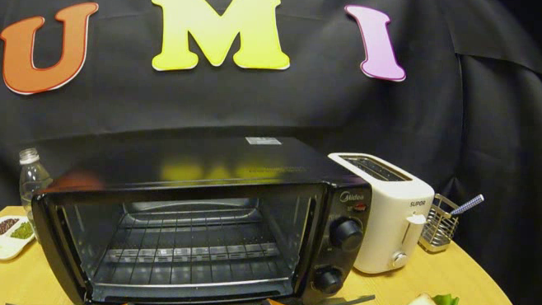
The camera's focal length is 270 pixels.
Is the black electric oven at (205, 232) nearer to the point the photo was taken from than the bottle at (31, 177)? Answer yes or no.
no
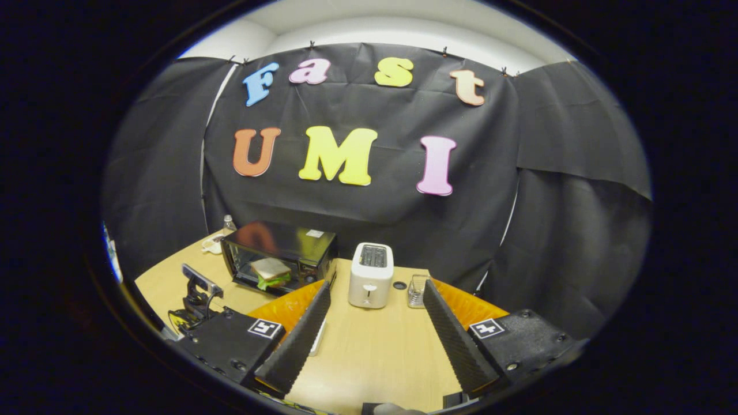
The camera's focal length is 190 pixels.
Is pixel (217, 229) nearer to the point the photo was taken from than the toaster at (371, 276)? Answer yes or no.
no
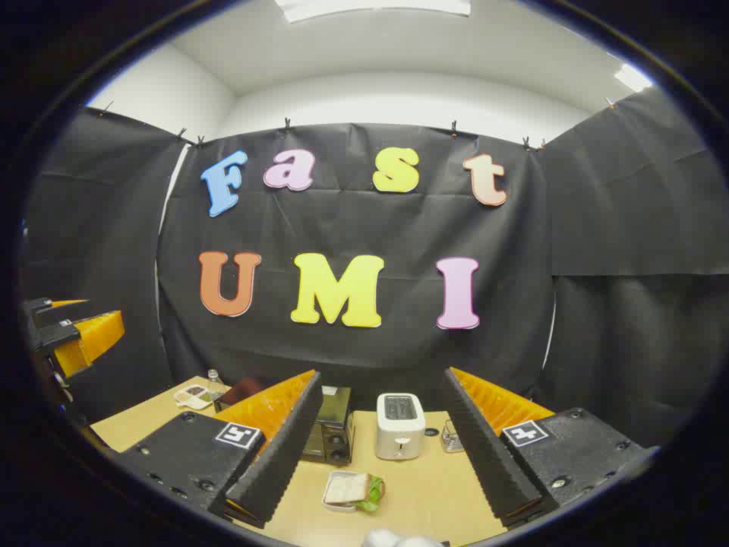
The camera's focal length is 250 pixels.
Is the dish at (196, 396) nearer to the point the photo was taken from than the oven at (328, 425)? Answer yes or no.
no
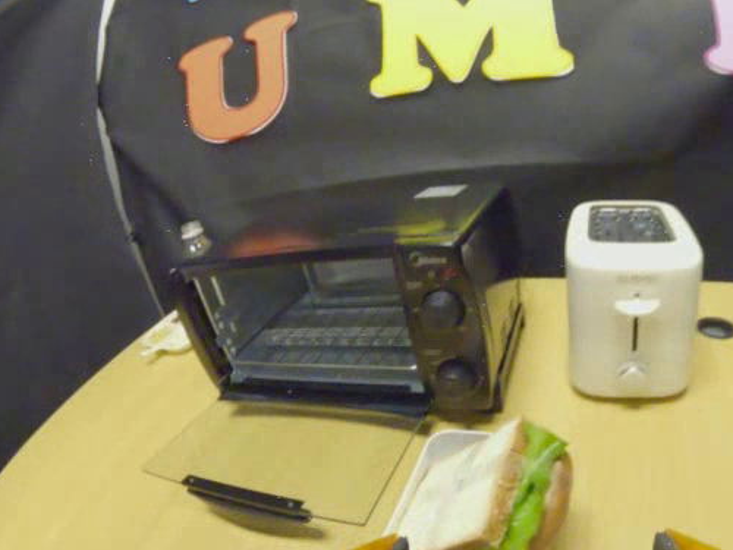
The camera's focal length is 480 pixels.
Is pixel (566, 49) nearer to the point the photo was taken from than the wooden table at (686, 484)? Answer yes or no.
no
